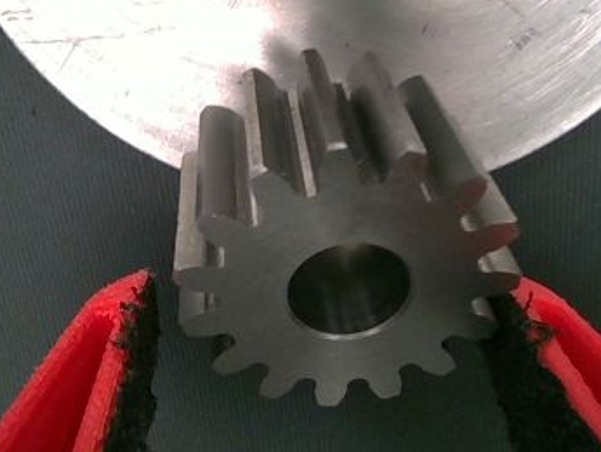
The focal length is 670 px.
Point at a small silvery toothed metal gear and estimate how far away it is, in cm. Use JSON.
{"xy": [346, 233], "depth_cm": 7.8}
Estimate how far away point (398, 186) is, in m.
0.076
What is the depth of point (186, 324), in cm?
8.5
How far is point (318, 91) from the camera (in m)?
0.086
